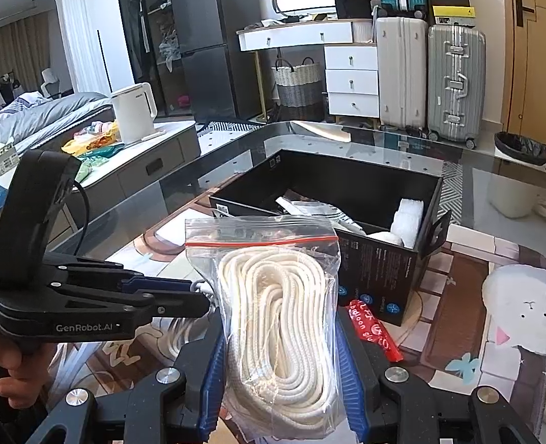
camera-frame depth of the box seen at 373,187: 30 cm
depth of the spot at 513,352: 17 cm
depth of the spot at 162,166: 109 cm
